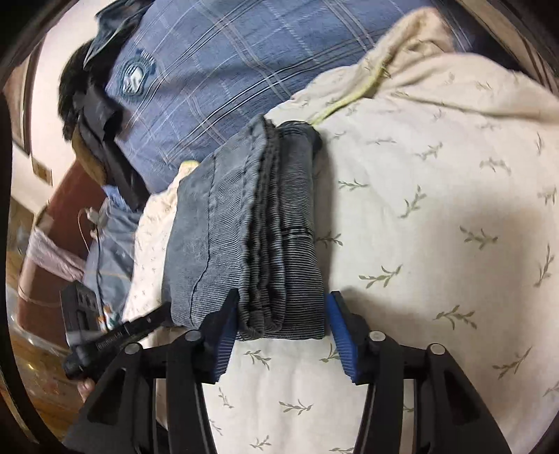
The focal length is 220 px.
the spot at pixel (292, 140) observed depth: 17 centimeters.
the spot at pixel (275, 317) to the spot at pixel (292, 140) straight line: 14 centimeters.
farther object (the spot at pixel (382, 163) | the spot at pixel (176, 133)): The spot at pixel (176, 133).
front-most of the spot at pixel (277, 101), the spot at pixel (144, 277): The spot at pixel (277, 101).
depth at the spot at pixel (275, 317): 11 centimeters.
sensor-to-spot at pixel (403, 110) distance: 16 centimeters.
